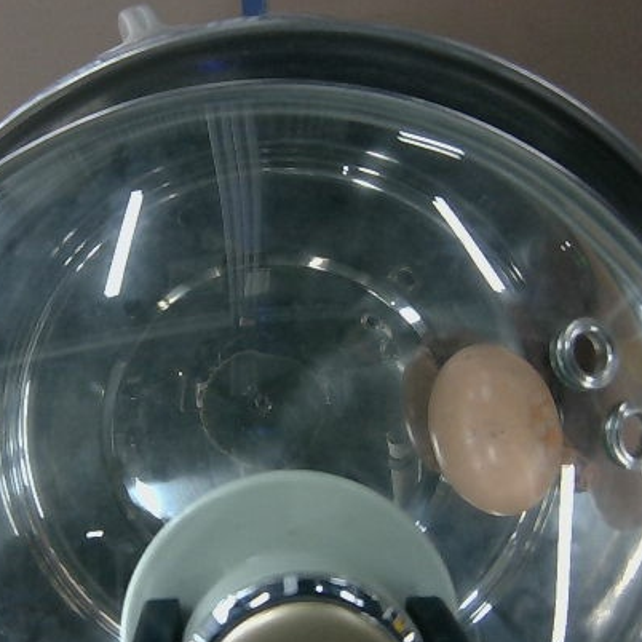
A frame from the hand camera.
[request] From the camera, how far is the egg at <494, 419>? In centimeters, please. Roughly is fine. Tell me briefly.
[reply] Seen from the camera, the egg at <494, 419> lies at a depth of 24 cm.
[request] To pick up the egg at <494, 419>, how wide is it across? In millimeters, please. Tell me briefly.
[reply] In reality, the egg at <494, 419> is 43 mm wide.
